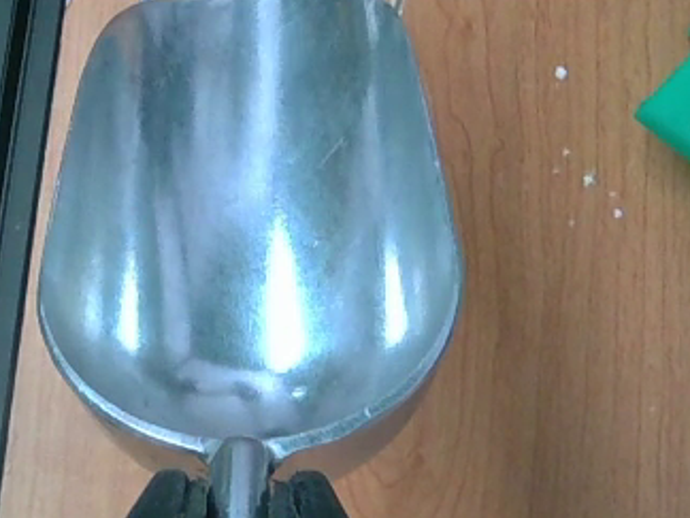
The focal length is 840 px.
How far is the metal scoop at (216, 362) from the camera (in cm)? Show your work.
Real span ≈ 5.0 cm
Edge pixels: (77, 391), (456, 313)
Apparent span = √((456 − 77)² + (391 − 313)²) = 387 px
Depth = focal length × real span ÷ apparent span = 840 × 5.0 ÷ 387 = 10.9 cm
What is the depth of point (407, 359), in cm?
10.6
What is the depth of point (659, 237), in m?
0.294
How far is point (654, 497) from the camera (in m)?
0.276
